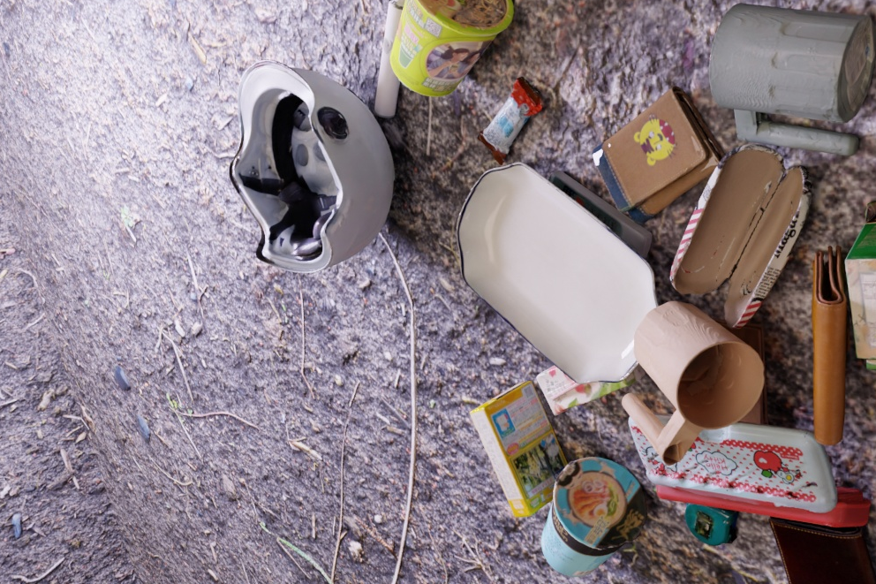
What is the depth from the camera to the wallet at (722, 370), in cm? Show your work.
Edges: (702, 314), (702, 427)
Actual size across the line of sight ≈ 11.3 cm
Size in the image = 427 − 314 = 113 px
Focal length ≈ 810 px
Distance = focal length × actual size / size in the image = 810 × 11.3 / 113 = 81.0 cm
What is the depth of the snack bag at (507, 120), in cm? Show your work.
Edges: (535, 88), (489, 151)
Actual size across the line of sight ≈ 8.5 cm
Size in the image = √((535 − 489)² + (151 − 88)²) = 78 px
Distance = focal length × actual size / size in the image = 810 × 8.5 / 78 = 88.3 cm
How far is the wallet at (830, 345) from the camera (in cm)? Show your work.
Edges: (830, 245), (830, 445)
Actual size across the line of sight ≈ 16.4 cm
Size in the image = 445 − 245 = 200 px
Distance = focal length × actual size / size in the image = 810 × 16.4 / 200 = 66.4 cm
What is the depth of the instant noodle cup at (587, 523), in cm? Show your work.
Edges: (585, 457), (585, 574)
Actual size across the line of sight ≈ 13.6 cm
Size in the image = 574 − 457 = 117 px
Distance = focal length × actual size / size in the image = 810 × 13.6 / 117 = 94.2 cm
